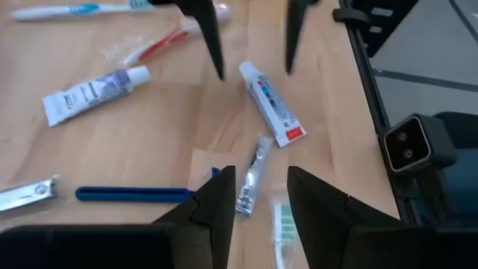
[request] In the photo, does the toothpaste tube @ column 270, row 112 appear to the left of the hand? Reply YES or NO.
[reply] NO
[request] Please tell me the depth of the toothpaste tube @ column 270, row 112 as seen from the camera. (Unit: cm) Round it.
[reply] About 24 centimetres
